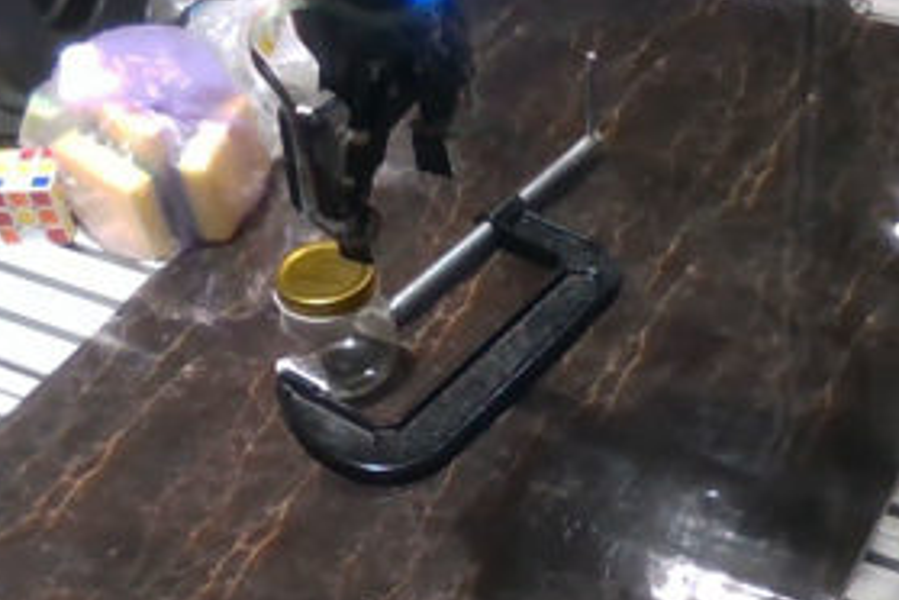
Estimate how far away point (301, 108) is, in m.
0.72
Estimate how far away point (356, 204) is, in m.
0.77
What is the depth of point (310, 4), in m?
0.71
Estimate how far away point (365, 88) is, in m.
0.74
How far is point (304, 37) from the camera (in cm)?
72.5
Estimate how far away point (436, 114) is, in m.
0.83
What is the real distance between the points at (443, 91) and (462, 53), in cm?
3.0
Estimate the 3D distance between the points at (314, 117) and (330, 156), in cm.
2.2
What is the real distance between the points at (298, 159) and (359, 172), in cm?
3.8
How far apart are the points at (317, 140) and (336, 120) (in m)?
0.04
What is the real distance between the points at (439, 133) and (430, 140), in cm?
1.0
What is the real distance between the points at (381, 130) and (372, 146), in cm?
1.1
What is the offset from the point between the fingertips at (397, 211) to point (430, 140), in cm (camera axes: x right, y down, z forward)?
1.7, -4.3, 1.1
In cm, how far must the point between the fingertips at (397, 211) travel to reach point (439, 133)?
5.0
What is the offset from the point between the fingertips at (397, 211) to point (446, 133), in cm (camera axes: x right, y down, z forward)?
2.7, -4.4, 0.2
